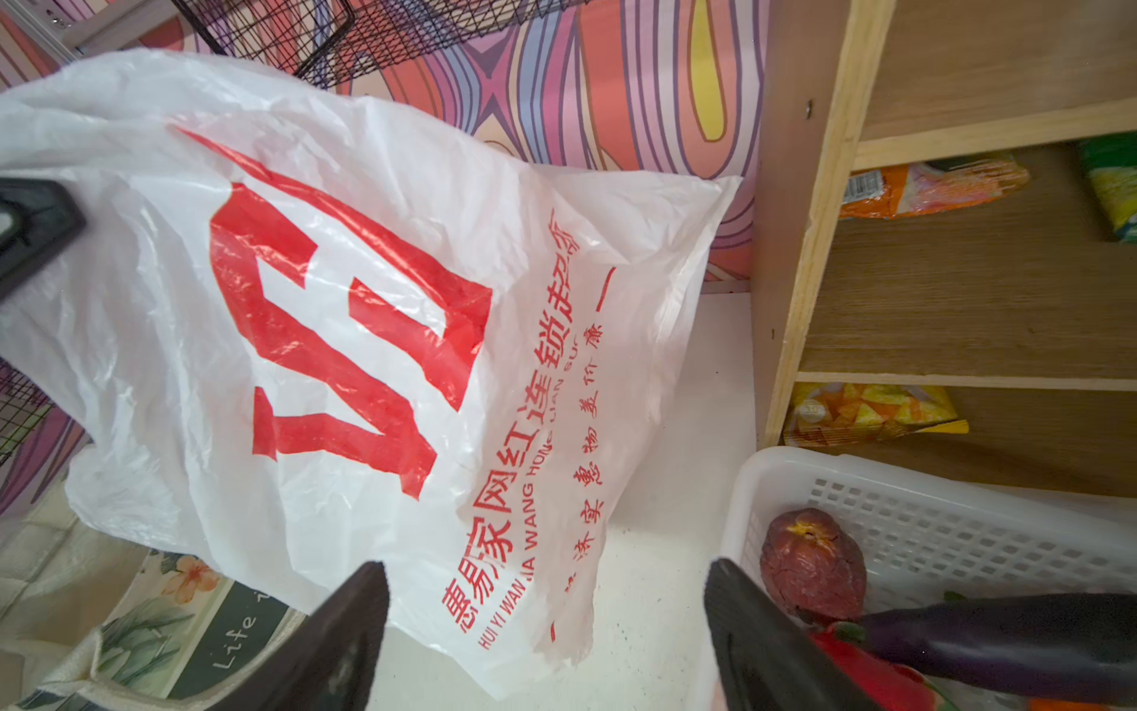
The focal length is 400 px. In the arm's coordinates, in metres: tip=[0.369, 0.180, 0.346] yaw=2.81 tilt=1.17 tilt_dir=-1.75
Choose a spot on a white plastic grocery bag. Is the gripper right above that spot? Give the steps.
White plastic grocery bag: at (353, 329)
Spot straight below the gripper: (669, 660)
Offset right in the picture ~ -0.065 m
Offset up in the picture ~ 0.078 m
Picture right, in the arm's axes = (cos(yaw), sin(yaw)) = (cos(2.81), sin(2.81)) = (-0.946, 0.326)
Picture up, in the arm's axes = (-sin(yaw), cos(yaw)) = (-0.326, -0.946)
Move = offset right * picture right + offset up * picture up = -0.065 * (-0.946, 0.326) + 0.078 * (-0.326, -0.946) = (0.036, -0.095) m
Target = tip + move = (0.369, 0.180) + (0.036, -0.095) = (0.405, 0.085) m
Distance to move = sqrt(0.036**2 + (-0.095)**2) = 0.102 m
Lined up (within 0.02 m)? 0.102 >= 0.02, so no
